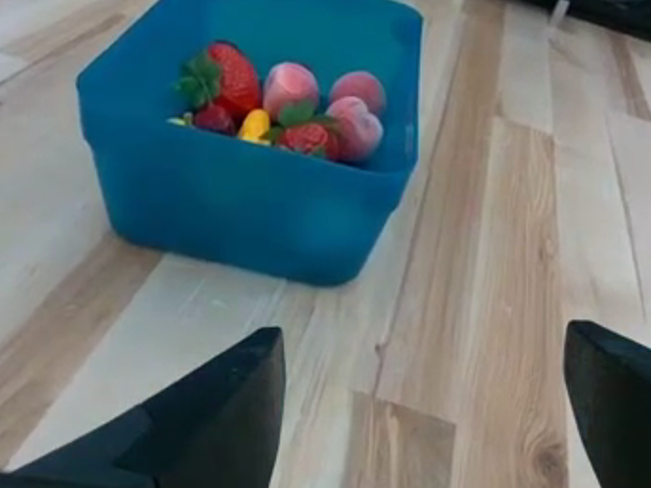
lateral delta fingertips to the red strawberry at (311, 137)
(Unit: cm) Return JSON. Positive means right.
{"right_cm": -3.7}
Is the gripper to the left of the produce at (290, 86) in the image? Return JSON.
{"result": false}
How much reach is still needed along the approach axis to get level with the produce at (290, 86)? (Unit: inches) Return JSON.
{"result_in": 9.6}
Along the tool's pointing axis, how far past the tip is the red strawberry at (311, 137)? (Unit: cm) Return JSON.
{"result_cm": 19.8}
